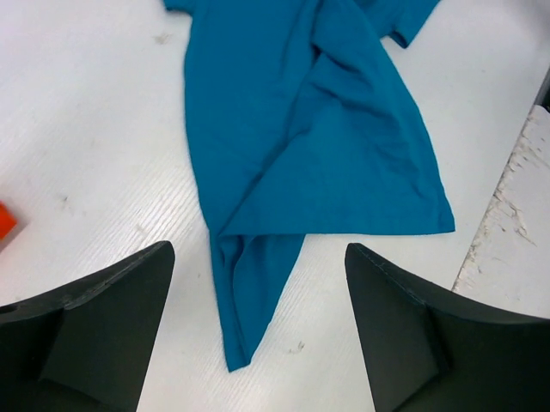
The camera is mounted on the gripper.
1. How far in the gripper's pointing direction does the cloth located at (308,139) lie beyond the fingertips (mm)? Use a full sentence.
Along the tool axis, the cloth located at (308,139) sits beyond the tool tip by 196 mm.
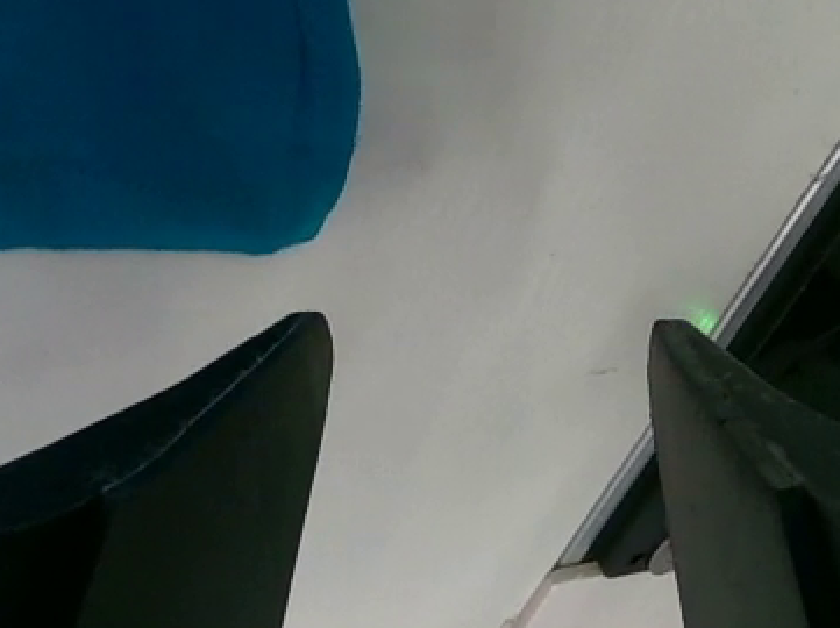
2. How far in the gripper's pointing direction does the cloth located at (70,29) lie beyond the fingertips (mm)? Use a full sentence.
Along the tool axis, the cloth located at (70,29) sits beyond the tool tip by 22 mm.
